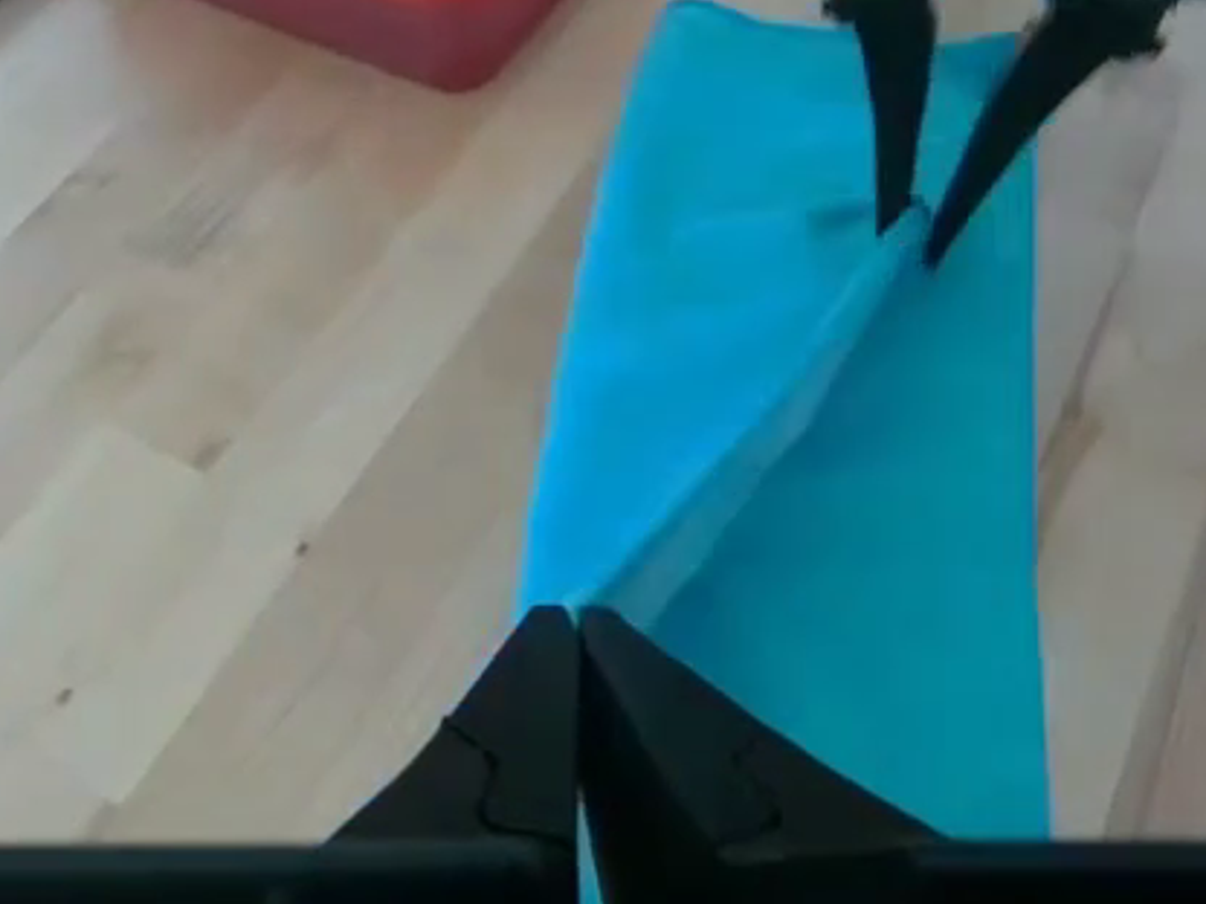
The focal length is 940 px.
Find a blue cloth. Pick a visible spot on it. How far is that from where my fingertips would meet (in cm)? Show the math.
Where the fingertips would meet: at (575, 656), depth ≈ 11.0 cm
Blue cloth: at (787, 488), depth ≈ 29.5 cm
Forward = object depth − fingertip depth = 29.5 − 11.0 = 18.5 cm
Right of the fingertips ≈ 8.4 cm
Down from the fingertips ≈ -2.0 cm
Straight-line distance = √(forward² + right² + down²) = √(18.5² + 8.4² + (-2.0)²) = 20.4 cm
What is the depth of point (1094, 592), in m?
0.27
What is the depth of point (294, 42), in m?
0.41
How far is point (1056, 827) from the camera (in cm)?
24.7
